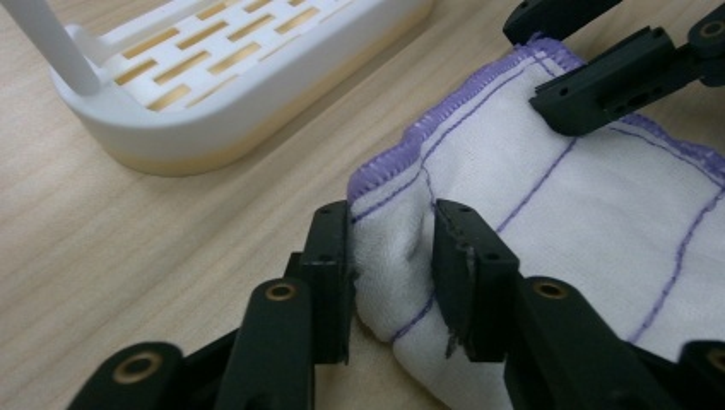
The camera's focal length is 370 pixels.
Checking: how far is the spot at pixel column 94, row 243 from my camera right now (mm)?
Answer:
109 mm
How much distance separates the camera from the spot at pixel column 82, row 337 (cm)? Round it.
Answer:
10 cm
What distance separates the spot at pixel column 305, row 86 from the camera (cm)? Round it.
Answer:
13 cm
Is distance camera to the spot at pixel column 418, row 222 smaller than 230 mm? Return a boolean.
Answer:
true
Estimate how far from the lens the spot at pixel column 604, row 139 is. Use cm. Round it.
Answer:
13 cm
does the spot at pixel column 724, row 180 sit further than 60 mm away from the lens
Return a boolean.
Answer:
true
